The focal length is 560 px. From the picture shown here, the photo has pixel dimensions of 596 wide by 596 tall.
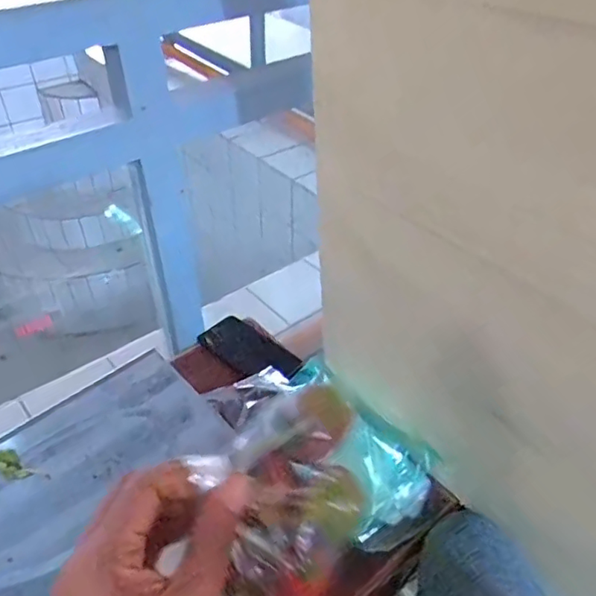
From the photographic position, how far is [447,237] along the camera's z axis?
49.3 cm

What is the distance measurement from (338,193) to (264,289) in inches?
33.46

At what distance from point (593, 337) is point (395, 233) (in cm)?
20.8

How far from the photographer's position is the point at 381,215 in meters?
0.56

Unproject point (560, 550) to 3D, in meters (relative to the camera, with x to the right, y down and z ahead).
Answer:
(0.277, 0.267, 0.588)

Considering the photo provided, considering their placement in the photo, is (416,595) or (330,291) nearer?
(416,595)

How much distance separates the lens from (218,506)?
263 millimetres

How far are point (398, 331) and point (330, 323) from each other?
0.13m

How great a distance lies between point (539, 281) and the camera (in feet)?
1.42

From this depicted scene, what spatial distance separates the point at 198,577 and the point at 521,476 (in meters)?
0.44

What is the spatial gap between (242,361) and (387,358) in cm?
29.6

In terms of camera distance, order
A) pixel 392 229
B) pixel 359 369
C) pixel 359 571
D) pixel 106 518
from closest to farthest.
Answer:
pixel 106 518 < pixel 392 229 < pixel 359 571 < pixel 359 369

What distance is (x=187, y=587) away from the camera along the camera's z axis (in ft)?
0.79

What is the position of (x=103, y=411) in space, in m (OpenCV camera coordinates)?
(-0.227, 0.133, 0.651)

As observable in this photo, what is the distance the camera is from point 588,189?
37.3cm

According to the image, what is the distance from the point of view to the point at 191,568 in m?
0.25

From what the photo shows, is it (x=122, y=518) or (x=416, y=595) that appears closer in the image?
(x=122, y=518)

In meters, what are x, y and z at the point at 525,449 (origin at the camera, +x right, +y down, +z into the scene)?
(0.227, 0.151, 0.557)

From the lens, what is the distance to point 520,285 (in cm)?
44.9

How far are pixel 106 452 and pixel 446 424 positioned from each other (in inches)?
15.02

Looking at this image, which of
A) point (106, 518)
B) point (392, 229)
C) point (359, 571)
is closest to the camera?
point (106, 518)

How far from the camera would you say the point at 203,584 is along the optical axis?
0.803 feet

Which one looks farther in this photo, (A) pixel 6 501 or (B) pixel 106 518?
(A) pixel 6 501
